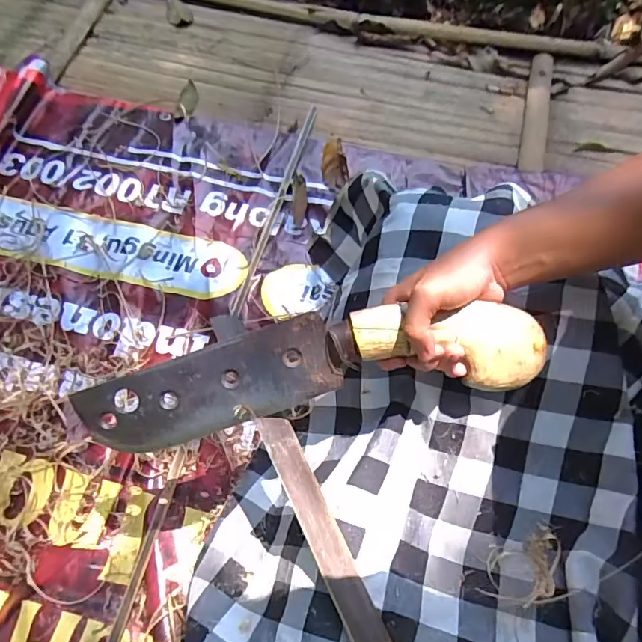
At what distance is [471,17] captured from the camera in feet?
5.508

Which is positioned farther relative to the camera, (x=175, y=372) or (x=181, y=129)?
(x=181, y=129)

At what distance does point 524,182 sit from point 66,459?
29.29 inches

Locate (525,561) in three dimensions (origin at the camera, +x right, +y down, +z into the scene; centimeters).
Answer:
(17.1, 20.2, 36.8)

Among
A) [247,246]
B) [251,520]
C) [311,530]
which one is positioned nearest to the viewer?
[311,530]

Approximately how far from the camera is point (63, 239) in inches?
28.81

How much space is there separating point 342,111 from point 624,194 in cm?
60.4

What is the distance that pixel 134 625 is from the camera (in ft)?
1.628

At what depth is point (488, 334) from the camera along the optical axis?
363mm

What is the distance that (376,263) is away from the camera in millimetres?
454

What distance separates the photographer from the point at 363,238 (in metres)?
0.560

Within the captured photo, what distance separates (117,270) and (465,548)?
586 millimetres

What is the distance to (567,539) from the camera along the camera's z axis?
14.50 inches

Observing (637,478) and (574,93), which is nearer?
(637,478)

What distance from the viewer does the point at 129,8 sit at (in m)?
1.024

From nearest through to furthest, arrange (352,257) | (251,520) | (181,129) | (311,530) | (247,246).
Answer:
(311,530)
(251,520)
(352,257)
(247,246)
(181,129)

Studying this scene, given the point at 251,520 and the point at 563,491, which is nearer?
the point at 563,491

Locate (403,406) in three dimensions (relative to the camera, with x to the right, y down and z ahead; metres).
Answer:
(0.078, 0.081, 0.429)

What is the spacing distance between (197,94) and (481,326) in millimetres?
752

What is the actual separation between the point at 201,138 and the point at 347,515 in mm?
684

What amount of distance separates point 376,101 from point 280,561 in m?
0.775

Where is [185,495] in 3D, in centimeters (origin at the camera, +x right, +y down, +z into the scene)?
(-16.3, 21.3, 55.5)

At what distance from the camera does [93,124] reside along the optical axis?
84.6cm
